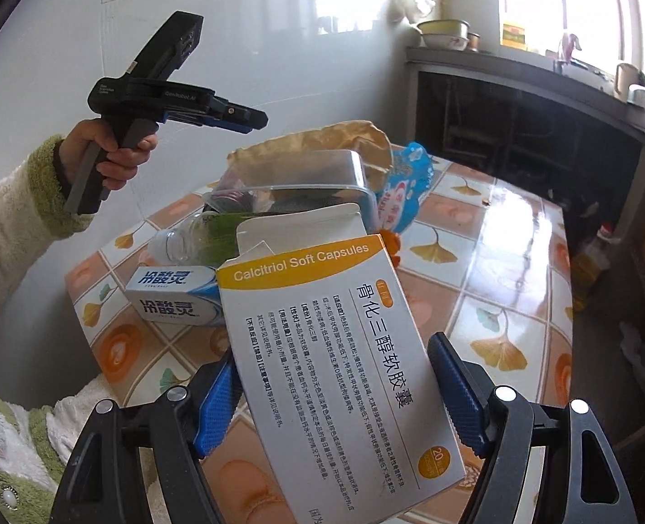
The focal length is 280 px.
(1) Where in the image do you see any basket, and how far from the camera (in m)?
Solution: No basket in view, so I can't say.
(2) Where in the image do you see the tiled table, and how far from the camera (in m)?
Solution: (495, 259), 0.266 m
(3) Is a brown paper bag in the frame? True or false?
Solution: True
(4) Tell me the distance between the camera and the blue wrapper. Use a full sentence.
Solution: The blue wrapper has a depth from the camera of 0.297 m.
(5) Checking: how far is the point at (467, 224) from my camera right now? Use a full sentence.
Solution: Along the camera's viewing axis, the point at (467, 224) is 0.323 m out.
